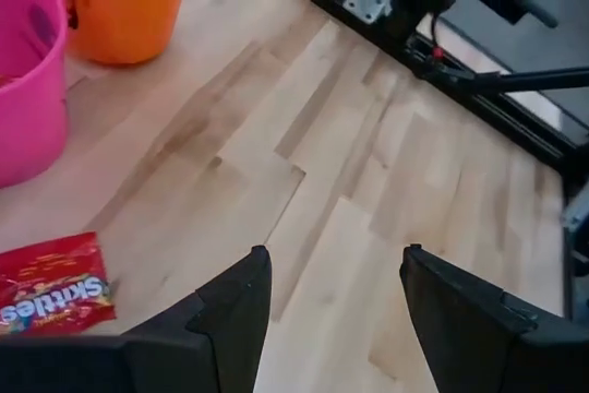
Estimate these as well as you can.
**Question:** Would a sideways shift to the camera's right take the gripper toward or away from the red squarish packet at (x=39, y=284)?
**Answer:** away from

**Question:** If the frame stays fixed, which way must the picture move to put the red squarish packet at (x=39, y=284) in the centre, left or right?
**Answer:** right

